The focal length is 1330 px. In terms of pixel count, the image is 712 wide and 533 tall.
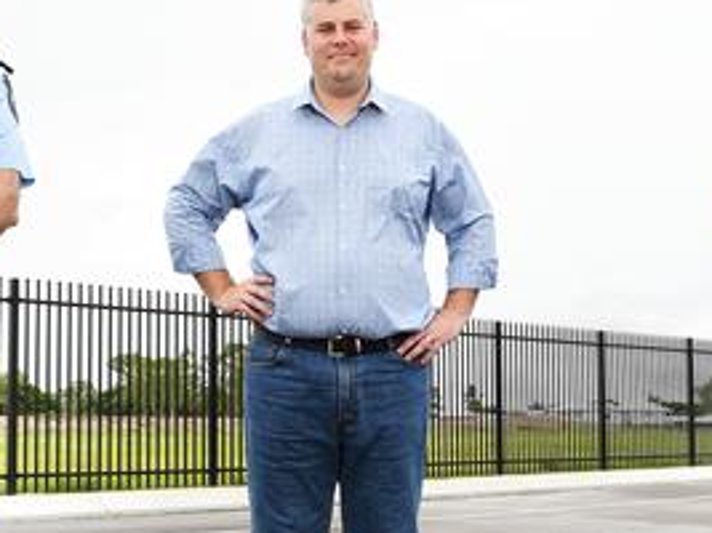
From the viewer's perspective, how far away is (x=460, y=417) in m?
22.9

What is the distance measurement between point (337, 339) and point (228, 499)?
12267mm

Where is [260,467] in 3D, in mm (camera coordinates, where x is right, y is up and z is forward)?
(-277, -582, 3821)

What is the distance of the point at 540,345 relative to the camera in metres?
24.6

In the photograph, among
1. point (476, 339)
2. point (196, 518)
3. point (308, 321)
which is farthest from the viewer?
point (476, 339)

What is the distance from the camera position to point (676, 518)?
1349 centimetres

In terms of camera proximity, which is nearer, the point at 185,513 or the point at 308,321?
the point at 308,321

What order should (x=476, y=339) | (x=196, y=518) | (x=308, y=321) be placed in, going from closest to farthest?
1. (x=308, y=321)
2. (x=196, y=518)
3. (x=476, y=339)

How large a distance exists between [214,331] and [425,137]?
1558 cm

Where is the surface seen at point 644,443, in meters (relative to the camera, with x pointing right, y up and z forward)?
(6.00, -3.70, 27.50)

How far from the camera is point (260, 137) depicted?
3.99 metres

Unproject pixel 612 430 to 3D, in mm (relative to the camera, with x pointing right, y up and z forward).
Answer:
(5185, -3323, 26748)

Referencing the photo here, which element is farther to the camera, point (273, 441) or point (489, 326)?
point (489, 326)

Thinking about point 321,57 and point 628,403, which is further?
point 628,403

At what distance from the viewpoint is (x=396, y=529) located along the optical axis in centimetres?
382

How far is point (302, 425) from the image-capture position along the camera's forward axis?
12.4 ft

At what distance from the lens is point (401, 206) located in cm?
389

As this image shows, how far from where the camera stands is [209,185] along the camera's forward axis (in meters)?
4.11

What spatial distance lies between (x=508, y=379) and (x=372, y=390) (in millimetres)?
20188

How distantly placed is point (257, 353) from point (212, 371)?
15471mm

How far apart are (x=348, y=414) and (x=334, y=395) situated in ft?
0.22

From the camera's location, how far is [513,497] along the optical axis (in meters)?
18.2

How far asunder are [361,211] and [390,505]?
848 millimetres
